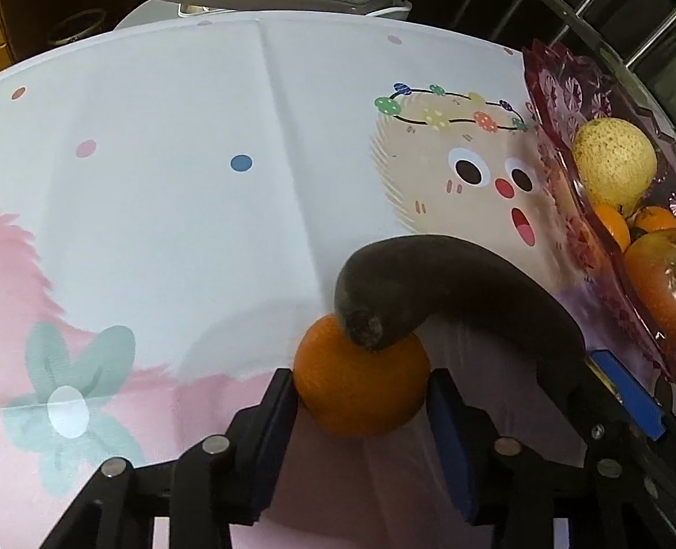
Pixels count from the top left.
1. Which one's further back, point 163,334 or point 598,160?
point 598,160
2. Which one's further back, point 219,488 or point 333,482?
point 333,482
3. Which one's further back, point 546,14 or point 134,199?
point 546,14
